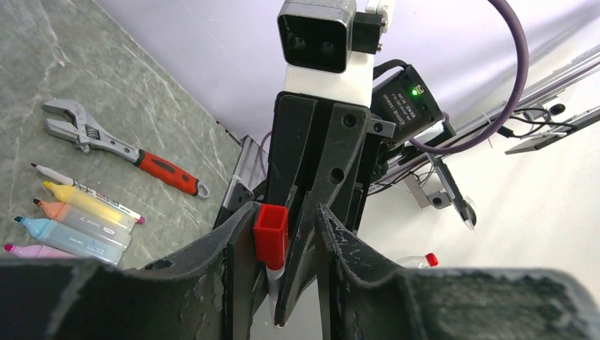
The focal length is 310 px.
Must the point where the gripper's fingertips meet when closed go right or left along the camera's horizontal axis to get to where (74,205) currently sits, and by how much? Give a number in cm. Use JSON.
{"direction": "left", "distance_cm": 24.1}

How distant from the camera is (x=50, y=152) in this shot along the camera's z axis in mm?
354

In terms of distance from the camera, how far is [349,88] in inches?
7.63

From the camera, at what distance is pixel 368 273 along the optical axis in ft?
0.226

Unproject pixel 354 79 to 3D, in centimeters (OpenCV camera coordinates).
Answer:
(3.5, -5.9, 19.5)

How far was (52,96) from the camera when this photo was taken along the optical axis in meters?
0.394

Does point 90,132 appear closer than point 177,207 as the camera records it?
Yes

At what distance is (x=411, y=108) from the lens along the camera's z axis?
24.4cm

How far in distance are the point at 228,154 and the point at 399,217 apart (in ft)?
2.280

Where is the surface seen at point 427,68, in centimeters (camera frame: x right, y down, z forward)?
(29.9, -24.1, 70.7)

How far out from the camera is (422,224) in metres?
1.116

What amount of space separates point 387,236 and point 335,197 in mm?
1045

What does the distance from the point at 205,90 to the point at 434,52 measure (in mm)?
530

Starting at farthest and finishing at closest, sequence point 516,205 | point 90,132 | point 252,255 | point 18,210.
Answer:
point 516,205 > point 90,132 > point 18,210 > point 252,255

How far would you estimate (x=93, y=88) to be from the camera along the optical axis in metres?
0.455

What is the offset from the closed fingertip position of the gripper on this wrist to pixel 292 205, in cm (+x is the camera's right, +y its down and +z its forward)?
(0.2, 0.1, 2.0)

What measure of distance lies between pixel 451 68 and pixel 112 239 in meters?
0.742

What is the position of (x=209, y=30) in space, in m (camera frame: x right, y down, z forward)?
(-0.190, -0.298, 0.639)

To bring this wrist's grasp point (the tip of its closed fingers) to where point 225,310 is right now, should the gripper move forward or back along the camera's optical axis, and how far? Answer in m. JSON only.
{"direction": "back", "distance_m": 0.070}

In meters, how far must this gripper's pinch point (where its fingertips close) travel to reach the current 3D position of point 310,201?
0.021

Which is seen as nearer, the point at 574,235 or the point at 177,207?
the point at 177,207

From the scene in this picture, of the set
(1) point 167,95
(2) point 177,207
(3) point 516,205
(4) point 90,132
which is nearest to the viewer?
(4) point 90,132

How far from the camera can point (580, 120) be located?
1.866ft

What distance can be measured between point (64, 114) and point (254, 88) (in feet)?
1.300

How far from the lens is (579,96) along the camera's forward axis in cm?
69.7

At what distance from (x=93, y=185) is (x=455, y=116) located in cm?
78.8

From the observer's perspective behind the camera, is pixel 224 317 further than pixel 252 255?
No
